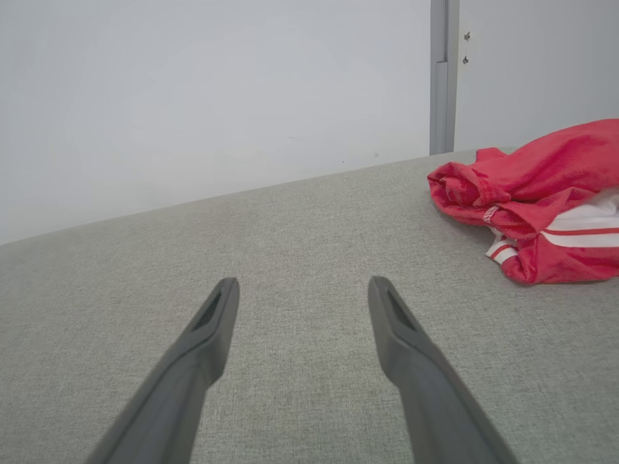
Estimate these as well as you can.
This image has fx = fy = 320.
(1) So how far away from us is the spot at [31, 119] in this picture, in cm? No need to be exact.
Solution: 57 centimetres
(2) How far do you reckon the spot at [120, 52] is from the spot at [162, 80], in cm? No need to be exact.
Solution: 8 centimetres
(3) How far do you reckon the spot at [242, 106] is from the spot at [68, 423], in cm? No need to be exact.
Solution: 52 centimetres
